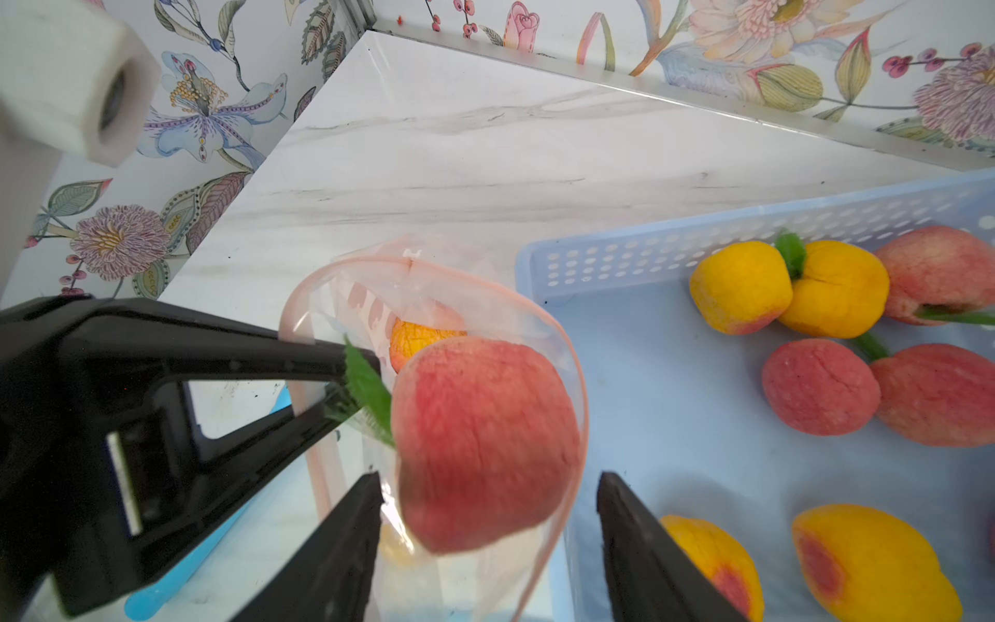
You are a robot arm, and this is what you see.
Operator: Turning the picture 90 degrees anticlockwise into portrait, which half would hold the red peach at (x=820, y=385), the bottom or top?
A: top
B: bottom
Robot: A
Operator: Viewing this photo on a small screen that starts at the top and scrolls down, which of the red peach or the yellow fruit at (x=741, y=281) comes into view first?
A: the red peach
B: the yellow fruit
Robot: B
